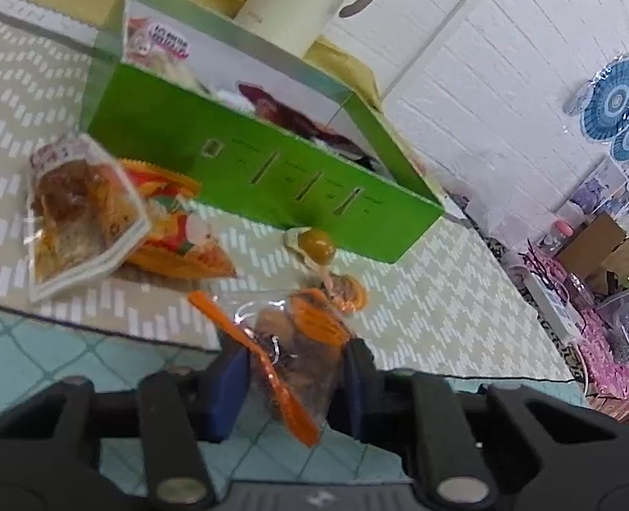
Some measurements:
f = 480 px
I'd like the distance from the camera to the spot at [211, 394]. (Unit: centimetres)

Depth: 10.1 cm.

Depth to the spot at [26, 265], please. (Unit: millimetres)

185 mm or so.

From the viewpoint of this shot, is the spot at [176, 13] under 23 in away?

yes

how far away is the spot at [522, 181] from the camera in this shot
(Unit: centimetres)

Around 131.5 cm.

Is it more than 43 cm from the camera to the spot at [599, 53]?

yes

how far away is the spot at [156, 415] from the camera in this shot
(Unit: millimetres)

The camera is 81 mm from the spot at [156, 415].

